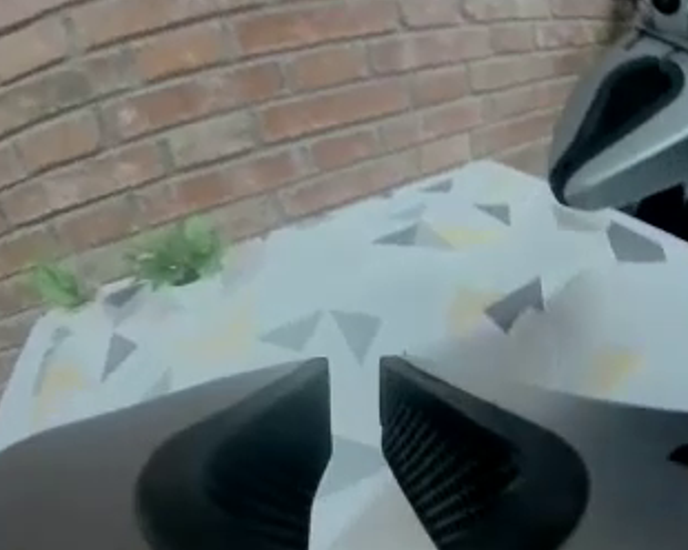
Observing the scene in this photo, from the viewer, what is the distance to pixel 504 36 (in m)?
0.46

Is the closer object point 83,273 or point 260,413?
point 260,413

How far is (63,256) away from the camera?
0.40 m

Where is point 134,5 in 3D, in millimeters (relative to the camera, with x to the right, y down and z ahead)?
(-248, -293, 266)

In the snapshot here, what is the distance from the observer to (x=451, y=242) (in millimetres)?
408

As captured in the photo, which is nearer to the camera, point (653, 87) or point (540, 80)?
point (653, 87)

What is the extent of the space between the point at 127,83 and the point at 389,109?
0.36 m

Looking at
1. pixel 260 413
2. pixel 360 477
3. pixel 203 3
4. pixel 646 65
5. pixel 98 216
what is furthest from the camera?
pixel 98 216

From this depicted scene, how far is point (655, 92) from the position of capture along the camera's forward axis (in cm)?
12.5

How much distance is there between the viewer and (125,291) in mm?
440

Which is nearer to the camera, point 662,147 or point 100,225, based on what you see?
point 662,147

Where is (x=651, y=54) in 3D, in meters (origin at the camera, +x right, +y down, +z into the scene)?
(0.168, -0.109, 0.113)

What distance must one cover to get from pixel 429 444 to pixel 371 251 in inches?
13.34

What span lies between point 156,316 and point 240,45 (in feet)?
1.15

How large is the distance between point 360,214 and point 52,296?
1.385ft

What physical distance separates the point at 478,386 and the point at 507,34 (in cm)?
63.1

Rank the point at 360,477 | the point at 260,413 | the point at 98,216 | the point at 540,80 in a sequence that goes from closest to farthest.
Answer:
the point at 260,413
the point at 360,477
the point at 98,216
the point at 540,80

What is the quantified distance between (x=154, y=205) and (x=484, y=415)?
0.46m

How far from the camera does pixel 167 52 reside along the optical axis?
0.31 meters

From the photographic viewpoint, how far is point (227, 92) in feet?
1.20

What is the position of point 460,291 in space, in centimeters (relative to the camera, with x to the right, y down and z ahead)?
(12.1, 2.0, 34.2)

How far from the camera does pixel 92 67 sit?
0.29 meters

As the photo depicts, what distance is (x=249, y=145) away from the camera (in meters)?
0.41
